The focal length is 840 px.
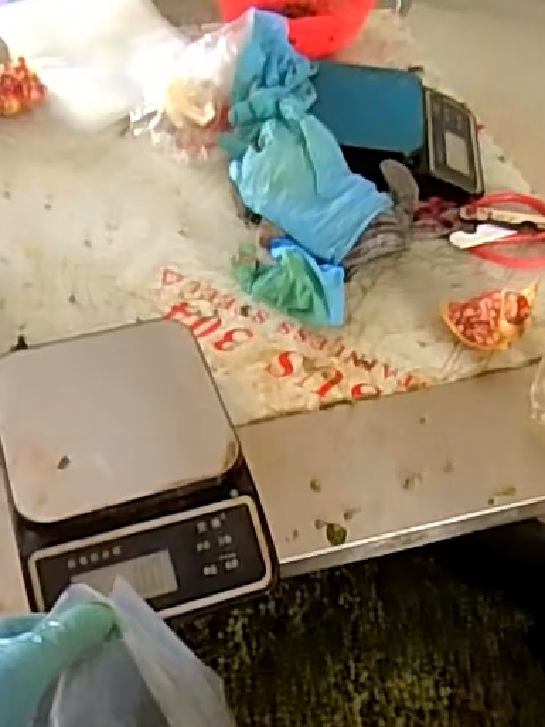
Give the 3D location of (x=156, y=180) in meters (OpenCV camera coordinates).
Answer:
(-0.110, -0.172, 0.803)

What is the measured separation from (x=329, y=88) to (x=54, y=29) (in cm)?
33.8

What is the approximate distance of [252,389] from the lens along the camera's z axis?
642 mm

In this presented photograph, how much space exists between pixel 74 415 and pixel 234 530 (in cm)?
13.2

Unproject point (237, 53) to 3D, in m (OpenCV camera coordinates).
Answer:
(-0.034, -0.301, 0.831)

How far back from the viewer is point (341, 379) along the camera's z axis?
2.144ft

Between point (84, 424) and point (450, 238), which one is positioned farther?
point (450, 238)

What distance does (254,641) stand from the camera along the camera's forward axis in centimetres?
60.7

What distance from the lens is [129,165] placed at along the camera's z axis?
815mm

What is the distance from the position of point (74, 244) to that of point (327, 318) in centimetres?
23.6

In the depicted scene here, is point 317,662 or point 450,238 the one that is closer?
point 317,662

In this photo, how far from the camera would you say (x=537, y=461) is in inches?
24.12

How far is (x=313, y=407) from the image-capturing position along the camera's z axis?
2.086 ft

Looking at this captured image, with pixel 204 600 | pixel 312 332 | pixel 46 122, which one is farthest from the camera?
pixel 46 122

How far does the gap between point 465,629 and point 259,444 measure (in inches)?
8.79

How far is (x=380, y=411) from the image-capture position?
2.090 ft

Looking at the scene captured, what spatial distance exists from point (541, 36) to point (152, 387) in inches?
59.88

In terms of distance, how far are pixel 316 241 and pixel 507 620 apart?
345 millimetres

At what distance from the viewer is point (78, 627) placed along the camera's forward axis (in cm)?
36.5

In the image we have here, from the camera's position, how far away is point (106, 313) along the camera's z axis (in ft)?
2.269

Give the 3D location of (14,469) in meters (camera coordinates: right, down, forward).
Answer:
(-0.163, 0.067, 0.528)

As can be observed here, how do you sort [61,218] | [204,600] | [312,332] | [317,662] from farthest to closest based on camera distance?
[61,218] → [312,332] → [317,662] → [204,600]
